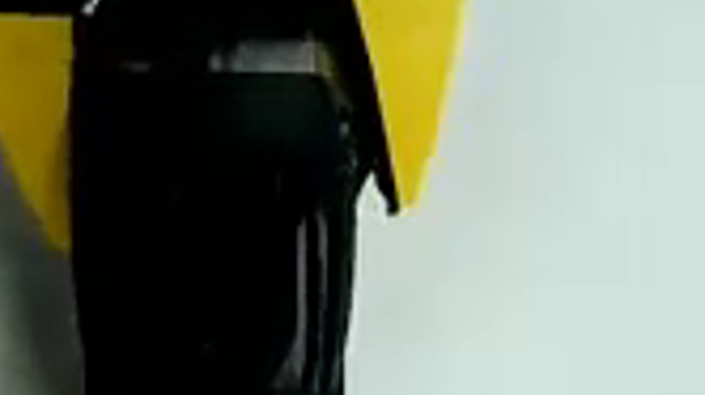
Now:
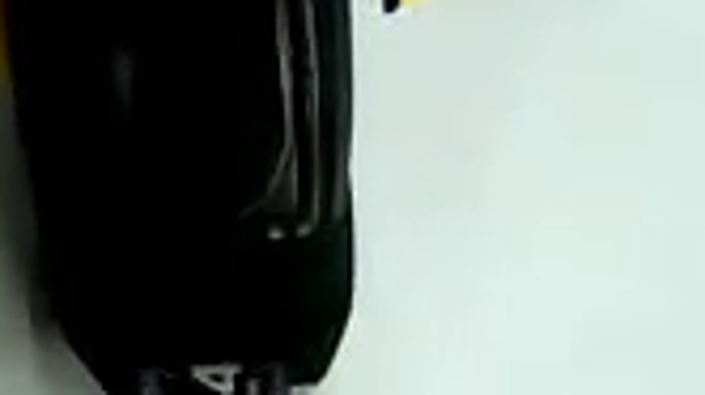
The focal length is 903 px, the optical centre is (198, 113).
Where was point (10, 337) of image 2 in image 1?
out of view
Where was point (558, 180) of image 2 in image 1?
[524, 336]
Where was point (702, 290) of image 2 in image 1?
out of view
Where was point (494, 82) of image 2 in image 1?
[470, 249]
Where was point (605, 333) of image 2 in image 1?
out of view
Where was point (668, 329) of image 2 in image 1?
out of view
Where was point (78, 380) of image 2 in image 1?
out of view
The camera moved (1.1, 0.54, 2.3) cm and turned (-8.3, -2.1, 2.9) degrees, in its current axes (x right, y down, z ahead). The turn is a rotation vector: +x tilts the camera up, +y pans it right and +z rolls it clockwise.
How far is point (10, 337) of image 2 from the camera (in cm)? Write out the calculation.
In image 1: out of view, so can't triangulate
Depth ≈ 15.4 cm
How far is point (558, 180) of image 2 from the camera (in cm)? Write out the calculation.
In image 1: (524, 336)
Lens distortion: too large to triangulate
Depth ≈ 16.7 cm
